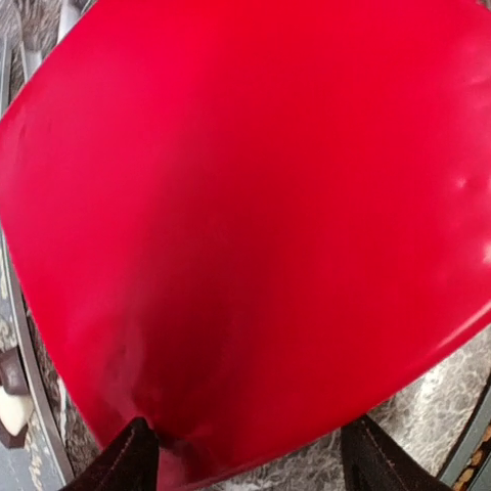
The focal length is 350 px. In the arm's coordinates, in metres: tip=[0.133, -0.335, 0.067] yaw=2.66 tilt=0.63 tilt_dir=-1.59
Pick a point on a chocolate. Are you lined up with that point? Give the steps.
Chocolate: at (10, 367)
Spot straight below the gripper: (250, 432)
Gap right in the image ~ -0.160 m
Gap up in the image ~ -0.006 m (measured parallel to the ground, though from here the point appears above the landing spot)
Image right, in the arm's axes = (cos(yaw), sin(yaw)) = (cos(2.66), sin(2.66)) = (-0.886, 0.463)
Image up, in the arm's axes = (-sin(yaw), cos(yaw)) = (-0.463, -0.886)
Move = gap right * image right + gap up * image up = -0.160 * (-0.886, 0.463) + (-0.006) * (-0.463, -0.886) = (0.145, -0.069) m
New position = tip + move = (0.133, -0.335) + (0.145, -0.069) = (0.278, -0.404) m
Length of the move = sqrt(0.145**2 + (-0.069)**2) = 0.161 m
Lined up (within 0.02 m)? 0.161 >= 0.02, so no
